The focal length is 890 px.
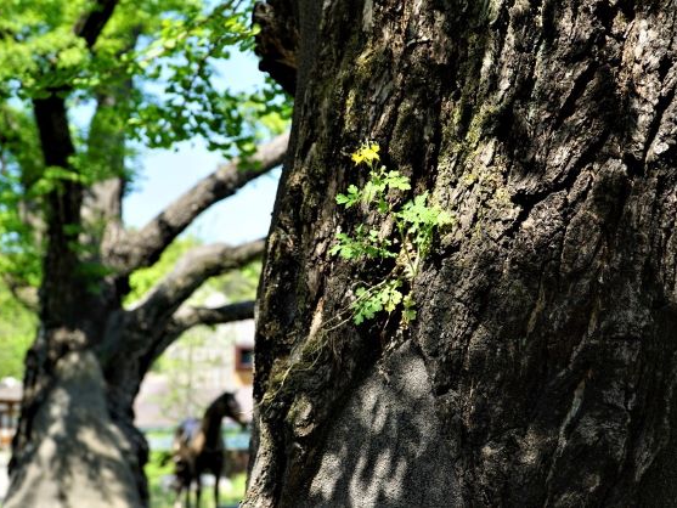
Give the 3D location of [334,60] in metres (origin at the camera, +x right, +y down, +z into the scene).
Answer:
(-0.02, -0.97, 4.44)

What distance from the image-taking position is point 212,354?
1567 inches

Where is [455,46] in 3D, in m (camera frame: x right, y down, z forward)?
(0.52, -0.93, 3.99)

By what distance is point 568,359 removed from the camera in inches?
147

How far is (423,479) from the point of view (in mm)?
3974

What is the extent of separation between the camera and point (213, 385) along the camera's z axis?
1903 inches

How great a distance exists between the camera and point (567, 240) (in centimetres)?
368

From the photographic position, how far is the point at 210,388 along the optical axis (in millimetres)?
46797

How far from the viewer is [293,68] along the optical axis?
601cm

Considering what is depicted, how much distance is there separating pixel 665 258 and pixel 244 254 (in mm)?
11608

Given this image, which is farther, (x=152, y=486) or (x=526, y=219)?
(x=152, y=486)

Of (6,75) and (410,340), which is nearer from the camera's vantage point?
(410,340)

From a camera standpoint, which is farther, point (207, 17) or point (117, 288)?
point (117, 288)

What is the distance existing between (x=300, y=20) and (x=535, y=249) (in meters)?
2.21

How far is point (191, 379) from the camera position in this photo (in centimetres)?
3798

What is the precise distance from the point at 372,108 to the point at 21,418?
479 inches

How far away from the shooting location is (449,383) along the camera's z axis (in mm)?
3889

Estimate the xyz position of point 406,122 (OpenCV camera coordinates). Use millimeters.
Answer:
(310, -600, 4045)

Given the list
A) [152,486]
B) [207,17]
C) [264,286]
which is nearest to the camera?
[264,286]

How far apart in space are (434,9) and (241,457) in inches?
1376

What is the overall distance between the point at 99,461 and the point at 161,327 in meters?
2.66

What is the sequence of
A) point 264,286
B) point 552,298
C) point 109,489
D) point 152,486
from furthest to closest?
point 152,486
point 109,489
point 264,286
point 552,298

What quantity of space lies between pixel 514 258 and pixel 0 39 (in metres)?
9.91
